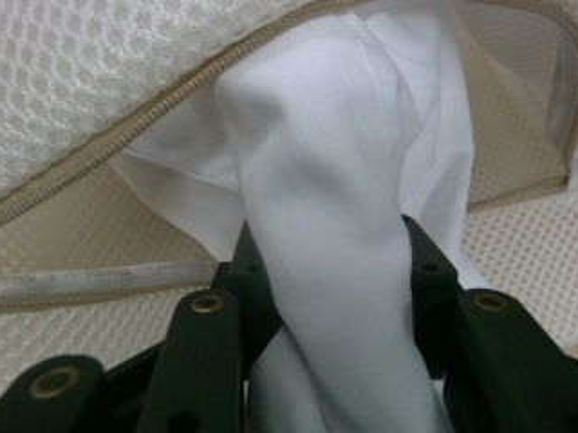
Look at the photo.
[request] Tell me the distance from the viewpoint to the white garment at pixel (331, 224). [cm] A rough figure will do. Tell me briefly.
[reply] The white garment at pixel (331, 224) sits 7 centimetres from the camera.
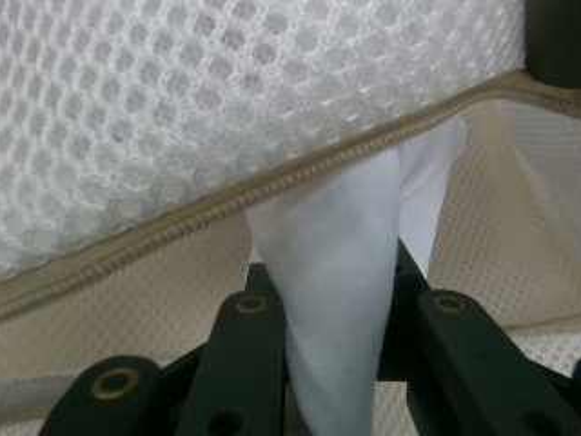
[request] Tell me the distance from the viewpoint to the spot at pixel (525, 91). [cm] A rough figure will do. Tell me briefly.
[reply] The spot at pixel (525, 91) sits 7 centimetres from the camera.
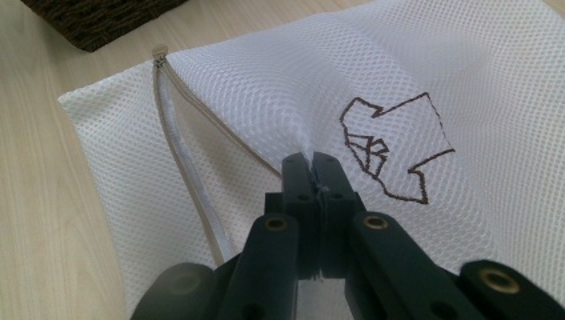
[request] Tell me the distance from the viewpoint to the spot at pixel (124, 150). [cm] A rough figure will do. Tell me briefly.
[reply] The spot at pixel (124, 150) sits 18 centimetres from the camera.
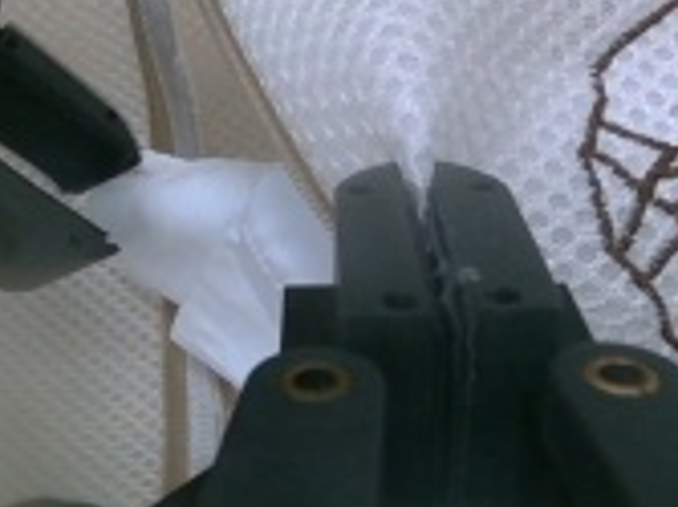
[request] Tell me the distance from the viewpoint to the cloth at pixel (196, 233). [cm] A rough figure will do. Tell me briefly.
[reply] The cloth at pixel (196, 233) sits 20 centimetres from the camera.
